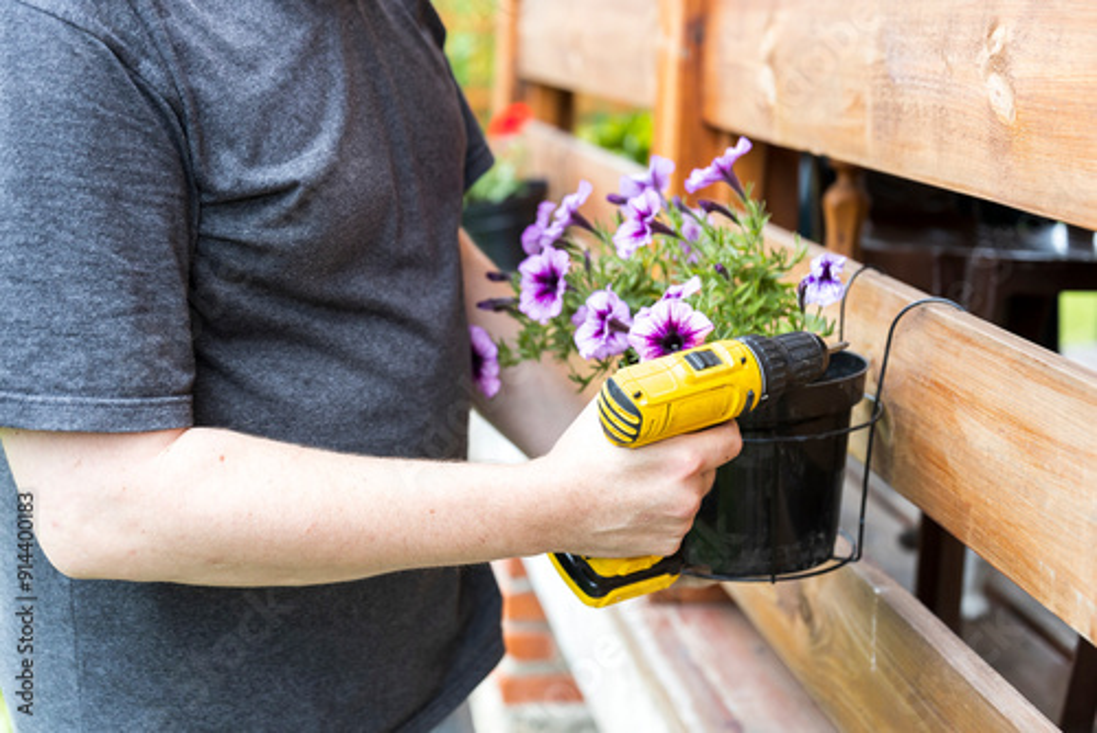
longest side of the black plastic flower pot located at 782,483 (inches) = 6.3
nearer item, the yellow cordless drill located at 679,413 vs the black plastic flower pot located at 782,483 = yellow cordless drill
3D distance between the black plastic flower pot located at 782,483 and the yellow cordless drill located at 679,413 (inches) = 6.7
